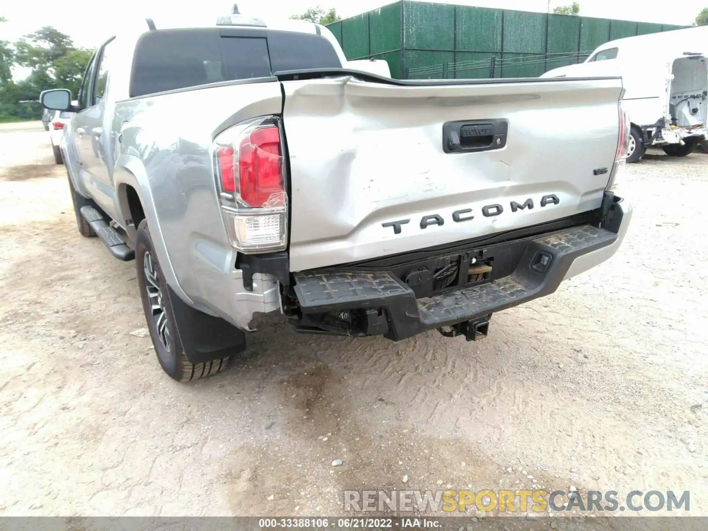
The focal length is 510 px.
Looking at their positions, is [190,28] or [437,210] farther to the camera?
[190,28]

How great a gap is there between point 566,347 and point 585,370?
0.29 m

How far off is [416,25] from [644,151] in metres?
11.2

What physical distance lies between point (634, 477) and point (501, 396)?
2.55 ft

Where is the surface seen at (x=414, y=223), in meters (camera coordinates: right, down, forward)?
(0.28, -0.19, 2.36)

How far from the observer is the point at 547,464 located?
2.42 meters

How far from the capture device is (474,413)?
2797 mm

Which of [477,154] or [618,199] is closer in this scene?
[477,154]

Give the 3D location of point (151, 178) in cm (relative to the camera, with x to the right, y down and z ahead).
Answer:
(-102, -44, 256)

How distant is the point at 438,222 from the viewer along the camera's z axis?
241 cm

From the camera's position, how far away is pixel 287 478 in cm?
239

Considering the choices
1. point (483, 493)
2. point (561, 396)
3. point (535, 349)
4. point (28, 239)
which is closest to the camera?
point (483, 493)

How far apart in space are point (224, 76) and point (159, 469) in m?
2.59

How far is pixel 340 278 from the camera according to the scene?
2234mm

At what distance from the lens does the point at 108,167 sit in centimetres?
356

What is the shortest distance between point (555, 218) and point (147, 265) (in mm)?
2401

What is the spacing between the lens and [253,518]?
218cm

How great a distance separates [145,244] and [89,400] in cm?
99

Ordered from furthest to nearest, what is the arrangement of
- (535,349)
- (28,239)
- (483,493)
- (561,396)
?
1. (28,239)
2. (535,349)
3. (561,396)
4. (483,493)

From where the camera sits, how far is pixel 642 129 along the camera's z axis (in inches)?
404

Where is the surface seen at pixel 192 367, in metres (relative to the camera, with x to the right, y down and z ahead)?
(-0.94, 0.59, 2.96)

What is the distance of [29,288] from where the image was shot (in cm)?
475

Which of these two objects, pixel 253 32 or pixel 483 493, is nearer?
pixel 483 493
